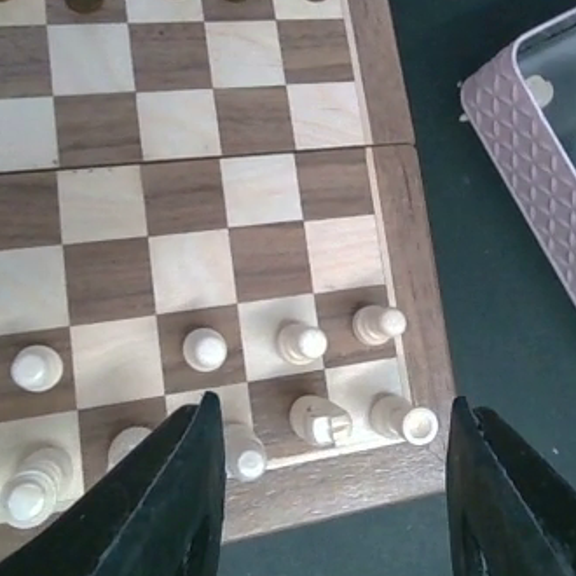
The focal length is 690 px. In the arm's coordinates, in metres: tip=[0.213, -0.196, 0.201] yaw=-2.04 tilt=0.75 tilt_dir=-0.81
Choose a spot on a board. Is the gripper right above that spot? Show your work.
Board: pixel (7, 175)
Going straight down, the gripper lands at: (201, 404)
Error right in the picture: about -0.076 m
Error up in the picture: about 0.081 m
Picture right, in the arm's axes = (cos(yaw), sin(yaw)) = (cos(-2.04), sin(-2.04)) = (-0.452, -0.892)
Picture up, in the arm's axes = (-sin(yaw), cos(yaw)) = (0.892, -0.452)
Move = error right * picture right + error up * picture up = -0.076 * (-0.452, -0.892) + 0.081 * (0.892, -0.452) = (0.107, 0.031) m
Target = tip + move = (0.213, -0.196) + (0.107, 0.031) = (0.320, -0.165) m
Length of the move = sqrt(0.107^2 + 0.031^2) = 0.111 m
Lined up (within 0.02 m)? 0.111 >= 0.02, so no
